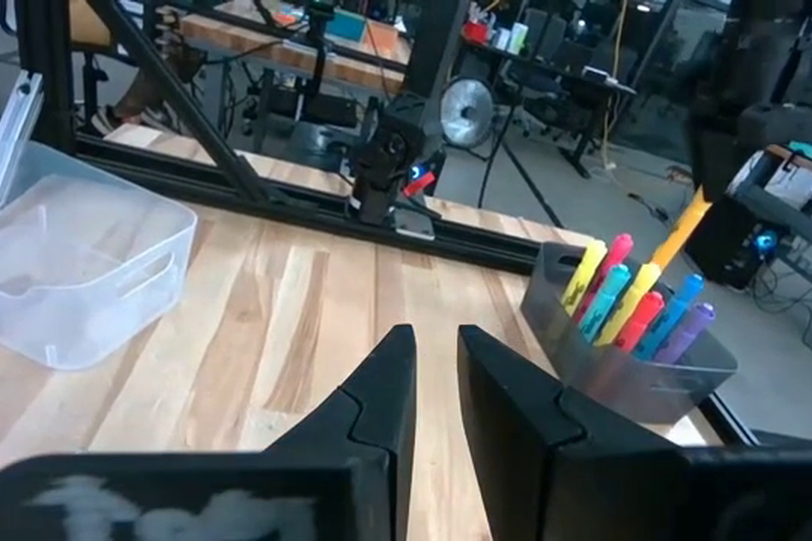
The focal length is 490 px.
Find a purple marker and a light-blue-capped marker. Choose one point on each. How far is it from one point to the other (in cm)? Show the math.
Purple marker: pixel (698, 317), depth ≈ 43.2 cm
Light-blue-capped marker: pixel (618, 277), depth ≈ 44.5 cm
Offset in the image plane ≈ 7.5 cm
Depth offset = 44.5 - 43.2 = 1.3 cm
Straight-line distance = sqrt(offset in the image plane^2 + depth offset^2) = sqrt(7.5^2 + 1.3^2) = 7.6 cm
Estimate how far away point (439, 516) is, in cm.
32.9
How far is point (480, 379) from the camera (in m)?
0.09
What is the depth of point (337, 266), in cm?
54.8
